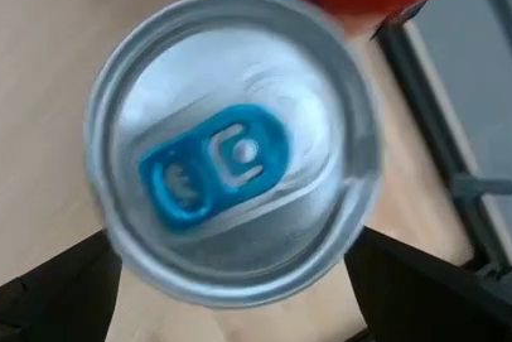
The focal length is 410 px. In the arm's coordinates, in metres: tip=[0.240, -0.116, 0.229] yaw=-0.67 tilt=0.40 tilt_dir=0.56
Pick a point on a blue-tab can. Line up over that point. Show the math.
Blue-tab can: pixel (235, 167)
Where the gripper would land: (238, 239)
Offset right in the image ~ -0.009 m
Offset up in the image ~ 0.019 m
Image right, in the arm's axes = (cos(yaw), sin(yaw)) = (cos(-0.67), sin(-0.67)) = (0.784, -0.621)
Image up, in the arm's axes = (-sin(yaw), cos(yaw)) = (0.621, 0.784)
Move = offset right * image right + offset up * image up = -0.009 * (0.784, -0.621) + 0.019 * (0.621, 0.784) = (0.005, 0.020) m
Goal = tip + move = (0.240, -0.116) + (0.005, 0.020) = (0.245, -0.096) m
Length of the move = sqrt(0.005**2 + 0.020**2) = 0.021 m
Lined up already (within 0.02 m)? 0.021 >= 0.02, so no
